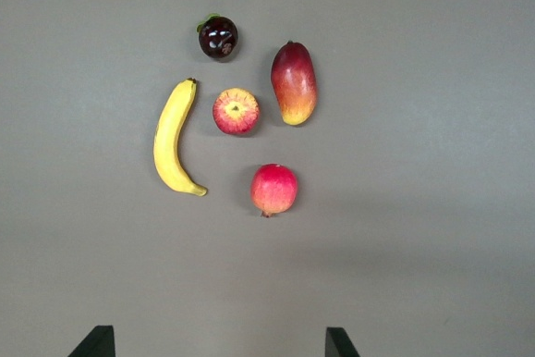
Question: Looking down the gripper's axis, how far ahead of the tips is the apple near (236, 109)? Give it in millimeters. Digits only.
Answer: 394

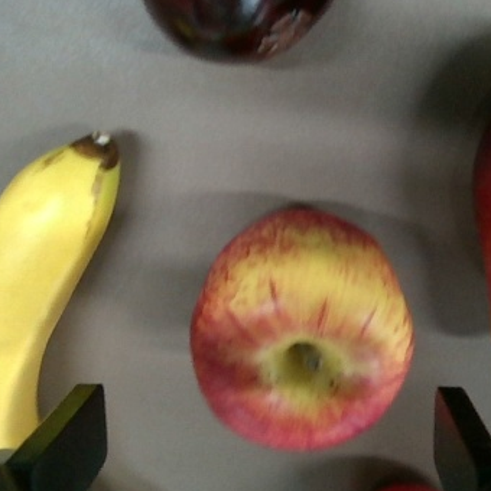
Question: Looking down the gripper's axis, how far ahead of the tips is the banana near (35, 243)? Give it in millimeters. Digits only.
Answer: 23

